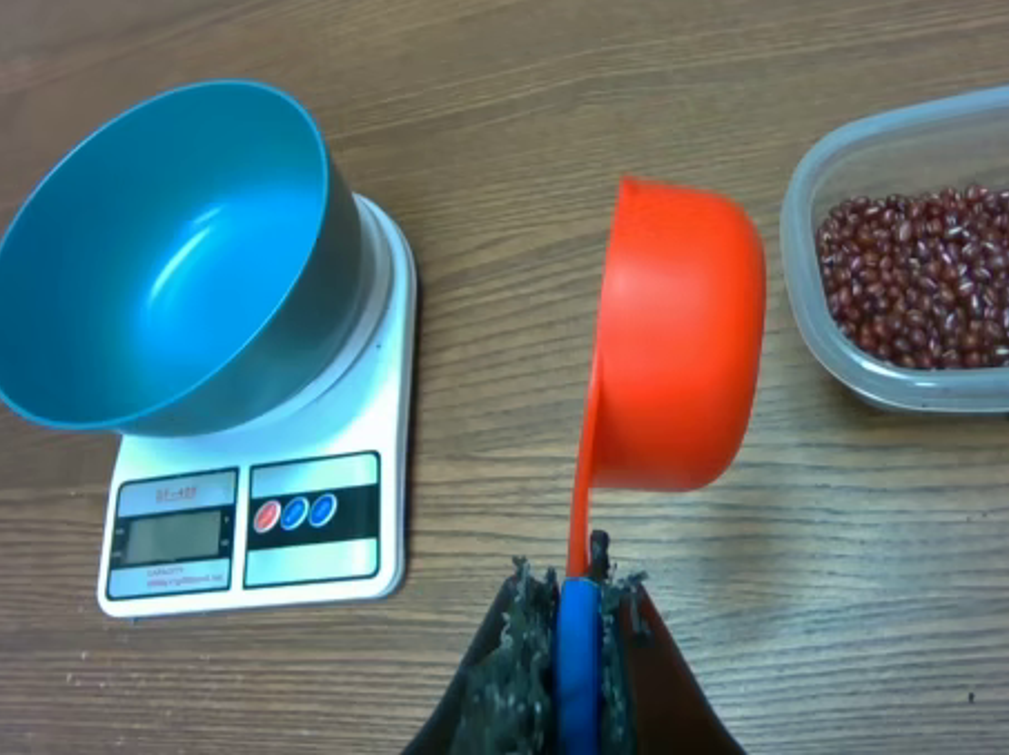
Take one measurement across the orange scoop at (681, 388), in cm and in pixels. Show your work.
Real size ≈ 2.9 cm
Endpoints: (593, 376), (752, 398)
Size in pixels = sqrt((752 - 593)^2 + (398 - 376)^2) = 161 px
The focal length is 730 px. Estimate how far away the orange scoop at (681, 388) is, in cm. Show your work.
Depth = focal length * real size / size in pixels = 730 * 2.9 / 161 = 13.1 cm
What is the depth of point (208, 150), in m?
0.355
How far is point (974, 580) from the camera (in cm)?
26.7
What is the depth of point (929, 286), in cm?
26.4
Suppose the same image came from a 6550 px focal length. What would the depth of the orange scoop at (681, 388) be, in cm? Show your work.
Depth = focal length * real size / size in pixels = 6550 * 2.9 / 161 = 118.0 cm
